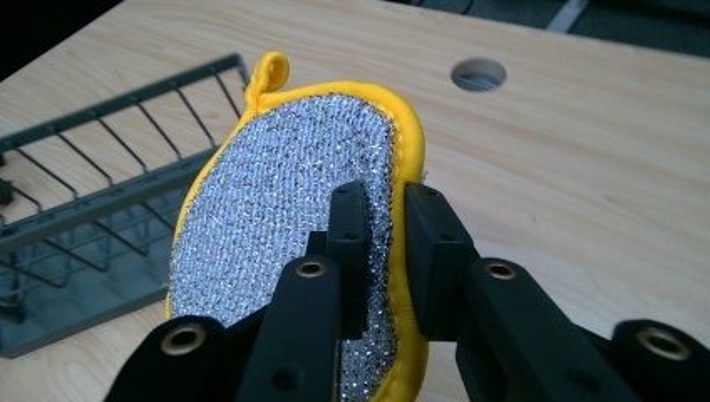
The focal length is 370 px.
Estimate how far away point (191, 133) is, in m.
0.36
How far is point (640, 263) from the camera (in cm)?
22.1
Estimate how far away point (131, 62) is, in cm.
44.8
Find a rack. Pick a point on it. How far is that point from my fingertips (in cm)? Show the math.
Where the fingertips would meet: pixel (383, 222), depth: about 11.2 cm
Rack: pixel (99, 170), depth: about 33.3 cm
Forward = object depth - fingertip depth = 33.3 - 11.2 = 22.1 cm
Right of the fingertips: about -24.3 cm
Down from the fingertips: about -3.5 cm
Distance = sqrt(forward^2 + right^2 + down^2) = sqrt(22.1^2 + (-24.3)^2 + (-3.5)^2) = 33.0 cm
